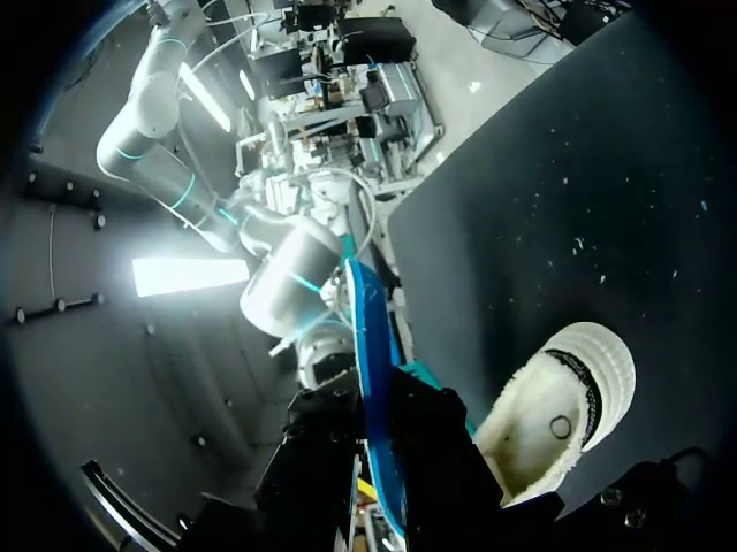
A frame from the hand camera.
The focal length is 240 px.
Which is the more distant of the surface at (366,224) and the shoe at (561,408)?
The surface at (366,224)
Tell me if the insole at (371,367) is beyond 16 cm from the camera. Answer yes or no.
No
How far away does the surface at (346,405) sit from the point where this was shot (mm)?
86 mm
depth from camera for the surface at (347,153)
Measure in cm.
360.1 cm
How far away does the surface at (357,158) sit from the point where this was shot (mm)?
3010 mm
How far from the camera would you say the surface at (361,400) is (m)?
0.091 m
